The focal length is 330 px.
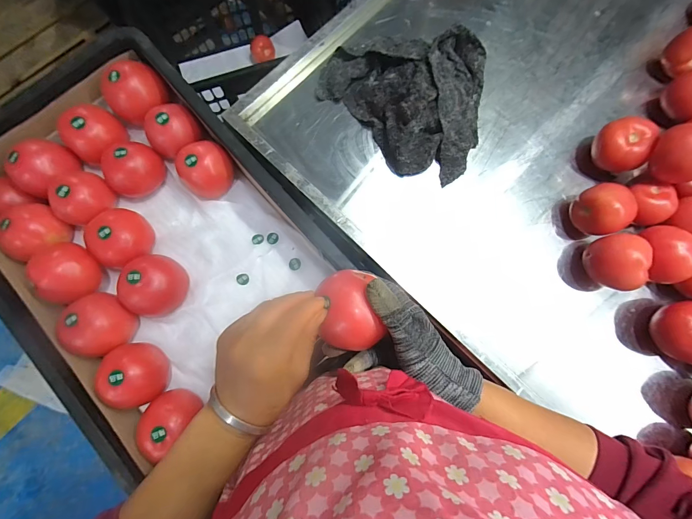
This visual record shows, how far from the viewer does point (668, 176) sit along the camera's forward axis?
42.1 cm

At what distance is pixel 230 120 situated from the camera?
45.9cm

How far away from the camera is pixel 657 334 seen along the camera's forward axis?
1.406ft

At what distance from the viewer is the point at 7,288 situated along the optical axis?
15.14 inches

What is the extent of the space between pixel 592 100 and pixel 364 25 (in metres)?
0.37

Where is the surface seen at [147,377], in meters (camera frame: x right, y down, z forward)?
(-0.229, 0.135, 0.377)

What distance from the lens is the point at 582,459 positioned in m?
0.26

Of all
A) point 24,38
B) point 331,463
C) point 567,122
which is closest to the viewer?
point 331,463

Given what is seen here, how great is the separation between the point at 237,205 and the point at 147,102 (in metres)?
0.18

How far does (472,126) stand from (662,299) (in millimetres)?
362

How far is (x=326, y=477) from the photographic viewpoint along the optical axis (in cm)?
16.4

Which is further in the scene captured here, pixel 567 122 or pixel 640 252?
pixel 567 122

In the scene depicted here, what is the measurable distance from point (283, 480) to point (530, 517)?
12.0 cm

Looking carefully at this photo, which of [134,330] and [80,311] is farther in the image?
[134,330]

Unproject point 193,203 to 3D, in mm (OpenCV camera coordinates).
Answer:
(-214, -79, 460)

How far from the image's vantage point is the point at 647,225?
449 millimetres

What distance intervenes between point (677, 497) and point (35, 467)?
1637mm

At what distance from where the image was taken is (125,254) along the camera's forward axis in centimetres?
41.6

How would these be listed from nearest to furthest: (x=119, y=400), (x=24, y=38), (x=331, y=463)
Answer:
(x=331, y=463), (x=119, y=400), (x=24, y=38)

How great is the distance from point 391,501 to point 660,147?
0.53 metres

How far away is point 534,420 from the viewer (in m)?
0.27

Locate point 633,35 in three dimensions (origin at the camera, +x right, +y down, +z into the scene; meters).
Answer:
(0.464, -0.361, 0.530)
